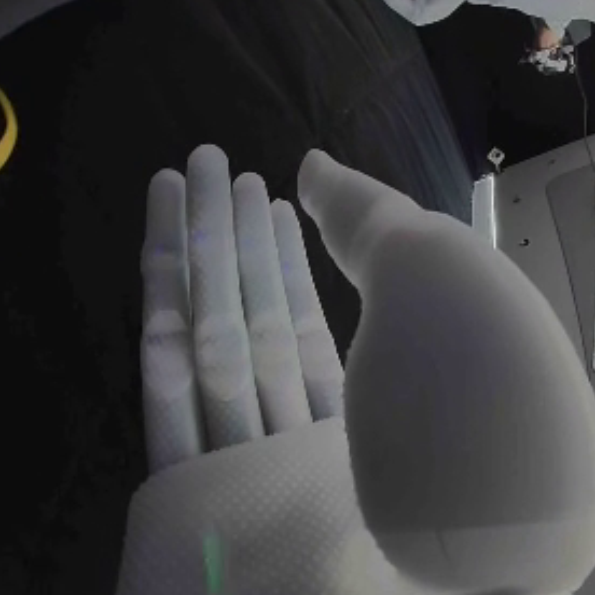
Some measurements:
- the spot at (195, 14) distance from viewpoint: 66.2 centimeters
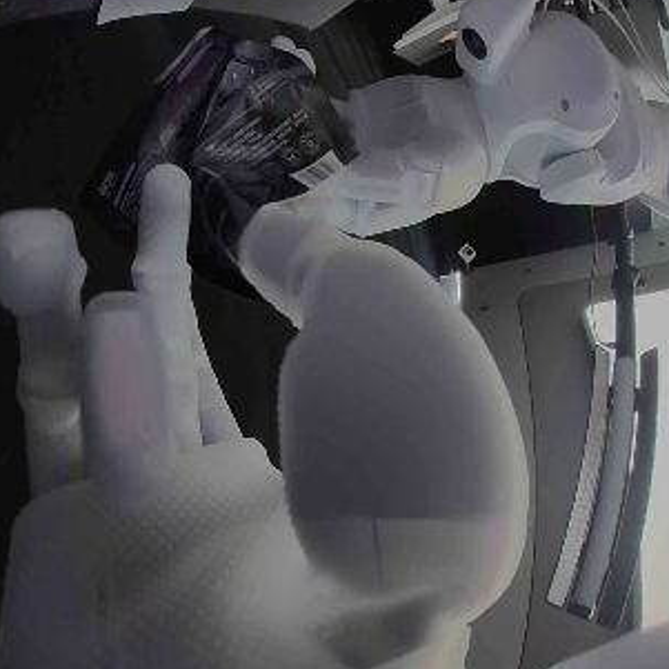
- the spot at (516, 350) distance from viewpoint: 195.7 centimeters
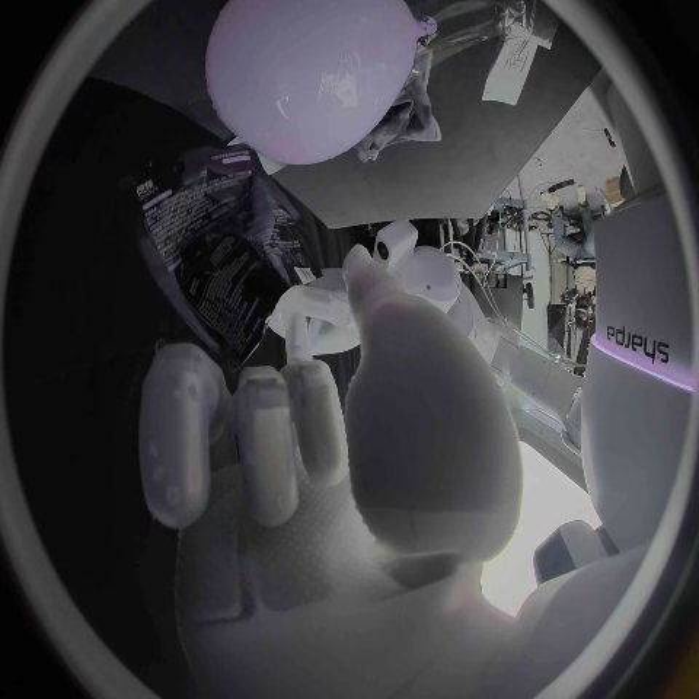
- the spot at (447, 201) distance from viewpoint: 48.0 centimeters
